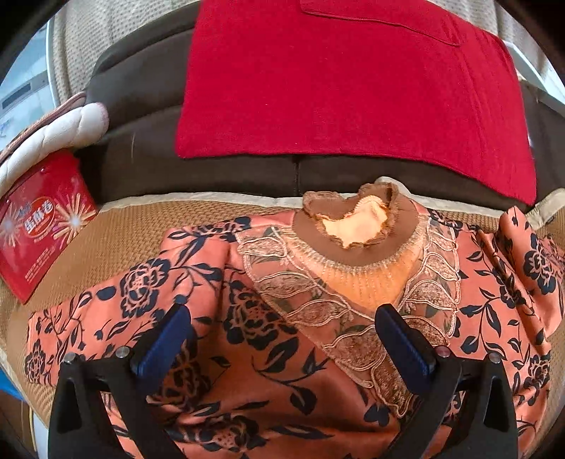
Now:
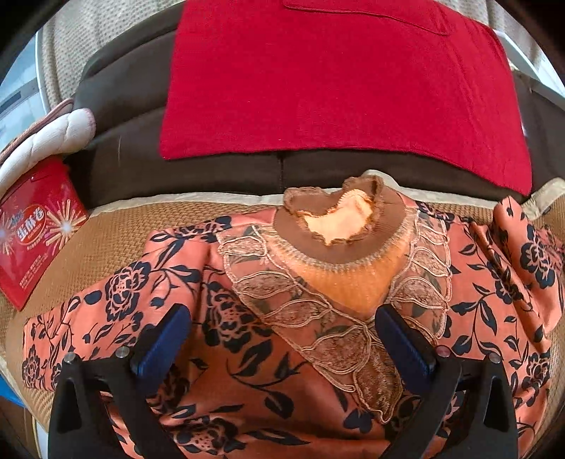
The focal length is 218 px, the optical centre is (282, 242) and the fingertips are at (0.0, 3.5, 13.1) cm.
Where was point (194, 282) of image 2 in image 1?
[216, 281]
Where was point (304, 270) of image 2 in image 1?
[323, 272]
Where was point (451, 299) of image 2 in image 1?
[459, 302]
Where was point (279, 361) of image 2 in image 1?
[306, 358]
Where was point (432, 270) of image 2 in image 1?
[443, 274]
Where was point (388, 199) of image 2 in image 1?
[402, 206]
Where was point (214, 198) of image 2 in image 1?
[230, 198]
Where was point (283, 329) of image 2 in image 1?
[305, 328]
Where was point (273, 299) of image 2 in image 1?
[294, 298]
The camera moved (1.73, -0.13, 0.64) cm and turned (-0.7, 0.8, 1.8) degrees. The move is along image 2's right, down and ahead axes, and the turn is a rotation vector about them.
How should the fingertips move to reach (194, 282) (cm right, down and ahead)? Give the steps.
Match in image 1: (216, 281)
Lens distortion: too large to triangulate
Depth ≈ 17.5 cm
Right of the camera ≈ -7.6 cm
Down from the camera ≈ 3.5 cm
From the fingertips = (right, down, depth) - fingertips = (-7.6, 3.5, 17.5) - (0.0, 3.5, 13.1) = (-7.6, 0.0, 4.4) cm
Between the fingers? no
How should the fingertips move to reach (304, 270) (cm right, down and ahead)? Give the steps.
Match in image 1: (323, 272)
Lens distortion: small
With the camera's turn undone = (323, 272) rotated by (0.7, -0.8, -1.8) degrees = (321, 268)
Parallax in x = 321 - 304 = 17 px
Pixels from centre = 321 - 282 = 39 px
Depth = (focal length · move right - pixels from centre · move ahead) / parallax = (218 · 1.73 - 39 · 0.64) / 17 = (377.14 - 24.96) / 17 = 352.18 / 17 = 20.7 cm
Right of the camera = (x - centre x) · depth / focal length = (304 - 282) · 20.7 / 218 = 2.1 cm
Down from the camera = (y - centre y) · depth / focal length = (270 - 242) · 20.7 / 218 = 2.7 cm
From the fingertips = (right, down, depth) - fingertips = (2.1, 2.7, 20.7) - (0.0, 3.5, 13.1) = (2.1, -0.8, 7.6) cm
Between the fingers? no
